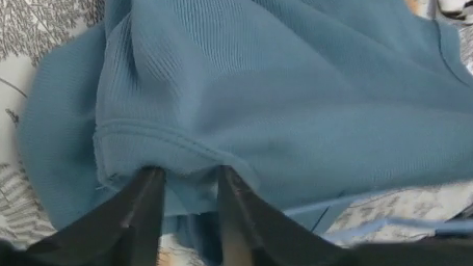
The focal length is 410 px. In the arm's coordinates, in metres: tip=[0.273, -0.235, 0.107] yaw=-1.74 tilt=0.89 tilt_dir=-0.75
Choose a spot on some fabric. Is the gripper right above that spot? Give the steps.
Fabric: pixel (286, 70)
Where the gripper would land: (189, 172)
Gap right in the image ≈ 0.080 m
Gap up in the image ≈ 0.034 m
Image right, in the arm's axes = (cos(yaw), sin(yaw)) = (cos(-1.74), sin(-1.74)) = (-0.168, -0.986)
Image up, in the arm's axes = (-sin(yaw), cos(yaw)) = (0.986, -0.168)
Move = gap right · image right + gap up · image up = 0.080 · (-0.168, -0.986) + 0.034 · (0.986, -0.168) = (0.020, -0.085) m
New position = tip + move = (0.273, -0.235) + (0.020, -0.085) = (0.293, -0.320) m
Length of the move = √(0.020² + (-0.085)²) = 0.087 m
Lined up (within 0.02 m)? 0.087 ≥ 0.02, so no
